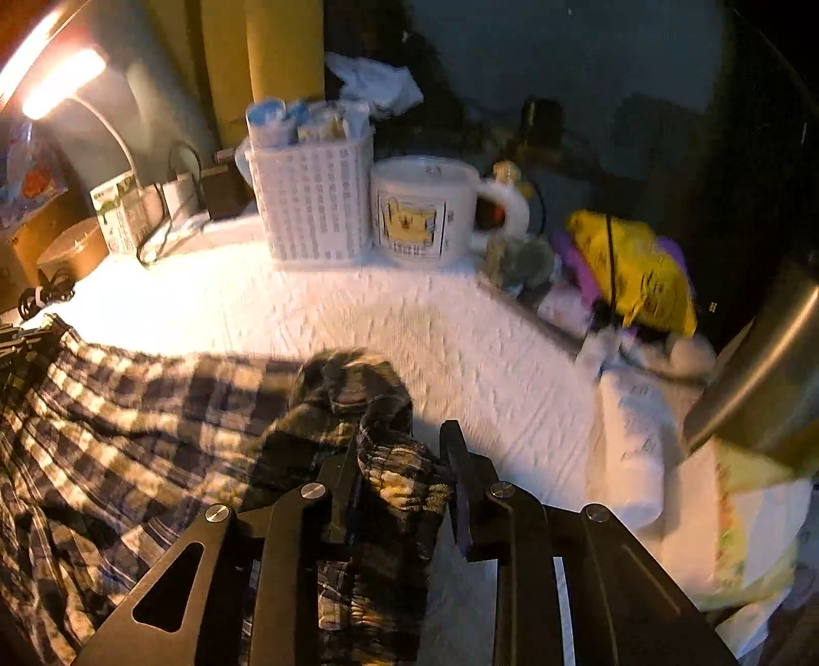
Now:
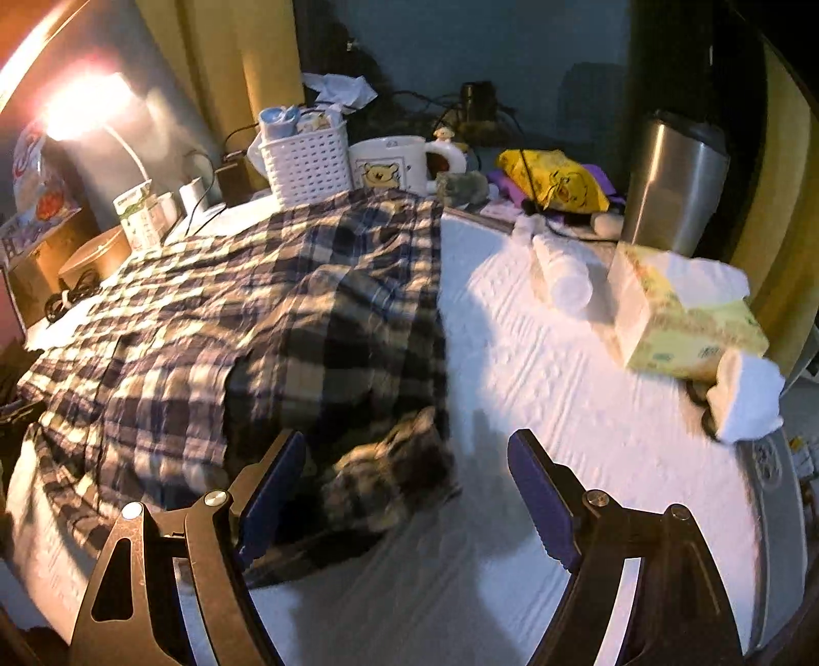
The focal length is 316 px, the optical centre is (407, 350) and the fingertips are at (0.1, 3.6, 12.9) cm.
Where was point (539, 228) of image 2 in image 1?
[610, 354]
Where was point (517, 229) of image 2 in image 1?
[584, 356]
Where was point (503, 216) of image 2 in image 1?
[567, 324]
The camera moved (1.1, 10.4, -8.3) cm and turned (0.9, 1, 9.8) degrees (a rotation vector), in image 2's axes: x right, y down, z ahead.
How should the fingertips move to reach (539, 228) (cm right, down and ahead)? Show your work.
Same point in image 1: (610, 354)
Lens distortion: too large to triangulate
Estimated depth ≈ 28.2 cm
Right of the camera ≈ 13.4 cm
Down from the camera ≈ -12.2 cm
From the fingertips = (right, down, depth) − fingertips = (13.4, -12.2, 28.2) − (0.1, 3.6, 12.9) = (13.3, -15.8, 15.3) cm
Between the fingers? no
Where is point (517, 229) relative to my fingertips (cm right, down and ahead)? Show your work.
Same point in image 1: (584, 356)
Lens distortion: too large to triangulate
Estimated depth ≈ 27.9 cm
Right of the camera ≈ 10.7 cm
Down from the camera ≈ -11.8 cm
From the fingertips = (right, down, depth) − fingertips = (10.7, -11.8, 27.9) − (0.1, 3.6, 12.9) = (10.6, -15.4, 15.0) cm
Between the fingers? no
